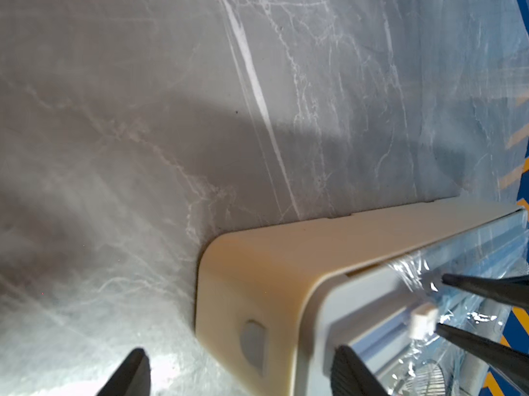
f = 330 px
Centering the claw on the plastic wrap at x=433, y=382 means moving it 15.4cm right and 16.8cm down.
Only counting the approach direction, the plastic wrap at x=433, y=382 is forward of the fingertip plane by 10.4cm.
